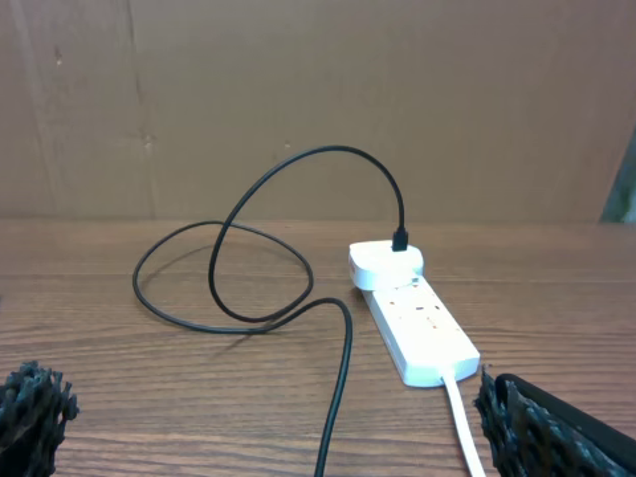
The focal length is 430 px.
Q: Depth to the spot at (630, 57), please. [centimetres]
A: 56.4 centimetres
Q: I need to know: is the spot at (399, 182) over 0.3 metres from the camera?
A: yep
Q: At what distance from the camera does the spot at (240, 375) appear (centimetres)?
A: 34.5 centimetres
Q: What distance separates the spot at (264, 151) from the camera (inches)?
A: 23.1 inches
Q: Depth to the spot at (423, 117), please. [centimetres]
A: 58.1 centimetres
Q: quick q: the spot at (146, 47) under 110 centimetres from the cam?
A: yep
